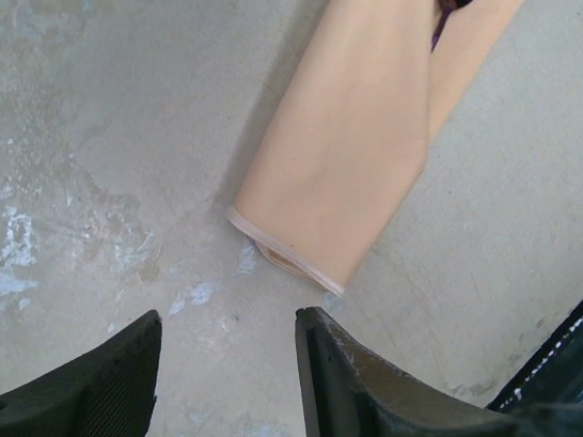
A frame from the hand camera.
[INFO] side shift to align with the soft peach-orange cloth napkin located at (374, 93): right by 7.3 cm
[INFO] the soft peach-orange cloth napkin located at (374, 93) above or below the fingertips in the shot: above
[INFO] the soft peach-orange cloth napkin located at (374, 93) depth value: 26.0 cm
